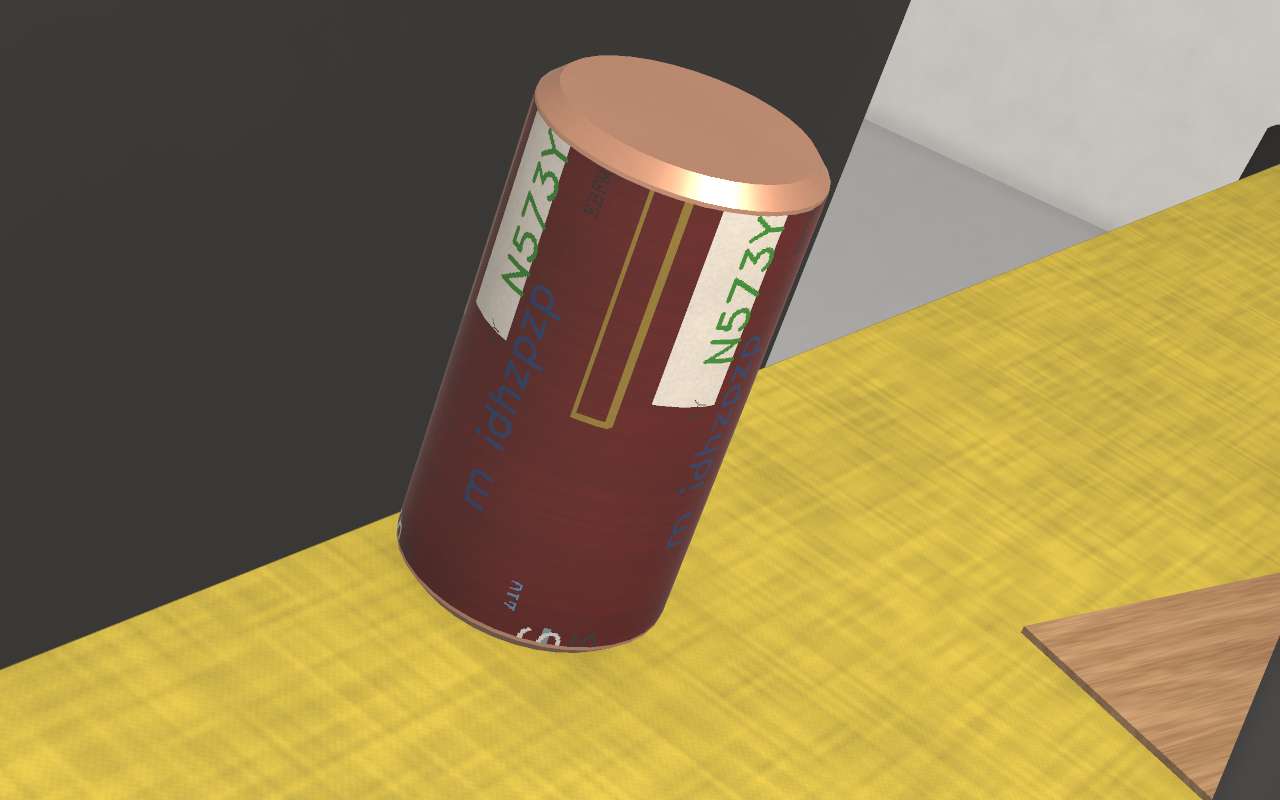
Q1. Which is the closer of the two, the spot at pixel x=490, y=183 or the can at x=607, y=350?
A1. can at x=607, y=350

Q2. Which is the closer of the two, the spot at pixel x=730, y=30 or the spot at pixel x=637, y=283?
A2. spot at pixel x=637, y=283

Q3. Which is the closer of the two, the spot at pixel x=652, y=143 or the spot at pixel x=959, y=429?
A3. spot at pixel x=652, y=143

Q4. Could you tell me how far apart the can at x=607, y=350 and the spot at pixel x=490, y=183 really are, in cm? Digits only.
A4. 46.9

